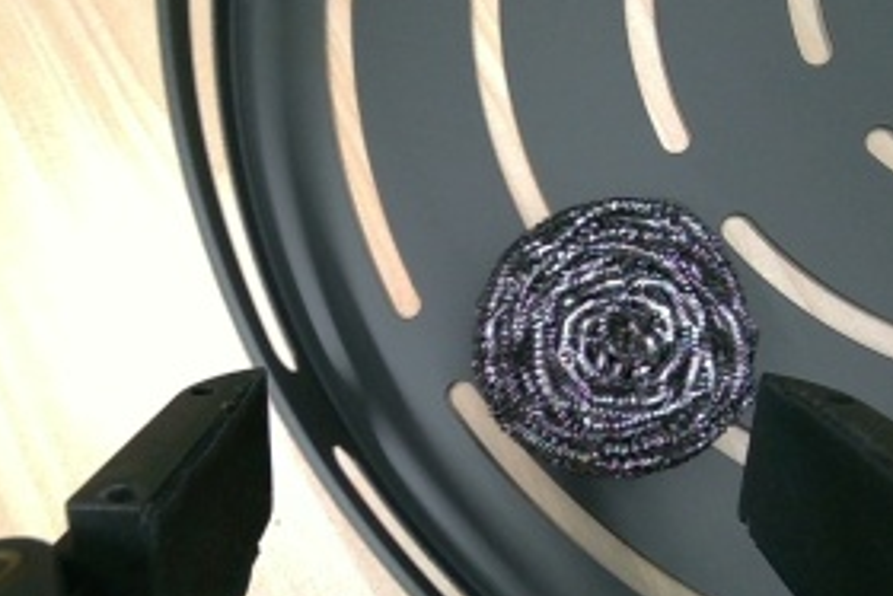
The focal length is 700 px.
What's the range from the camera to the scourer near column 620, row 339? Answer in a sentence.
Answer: Along the camera's viewing axis, the scourer near column 620, row 339 is 13.6cm out.
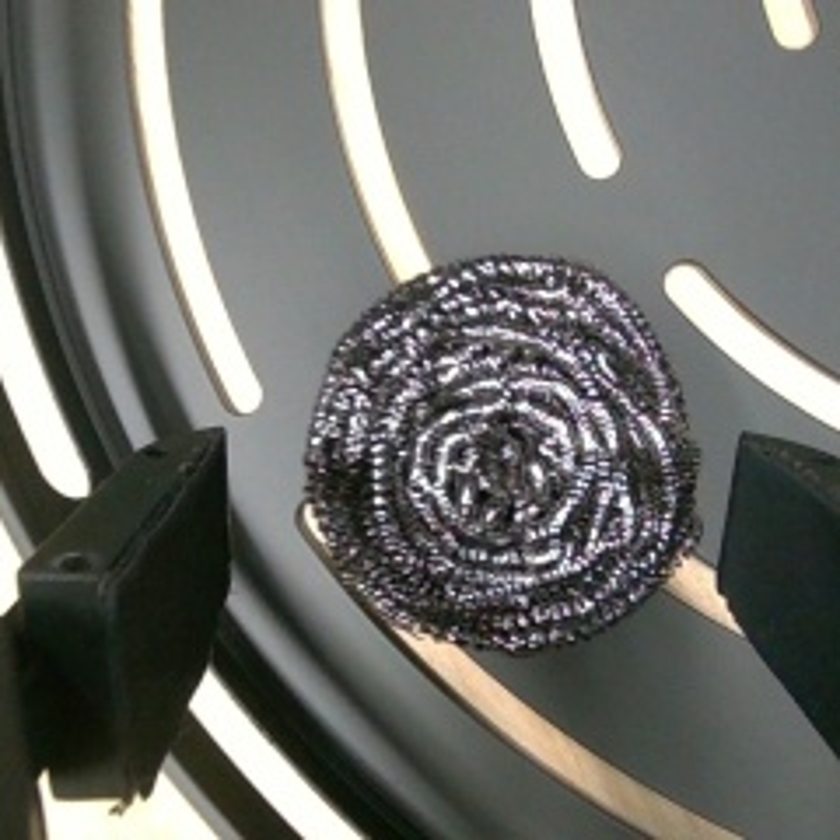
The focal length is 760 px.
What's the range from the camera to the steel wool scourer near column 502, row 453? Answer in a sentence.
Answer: Along the camera's viewing axis, the steel wool scourer near column 502, row 453 is 10.4cm out.
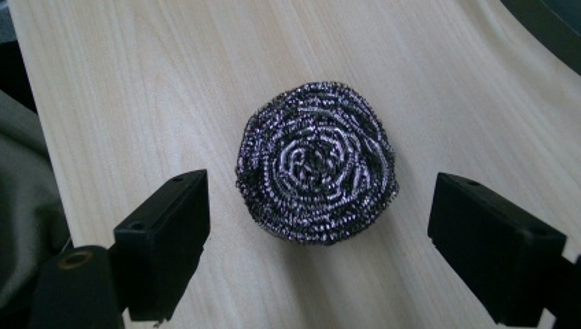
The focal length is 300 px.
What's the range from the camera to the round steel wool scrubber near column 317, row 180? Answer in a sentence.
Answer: Along the camera's viewing axis, the round steel wool scrubber near column 317, row 180 is 9.7cm out.
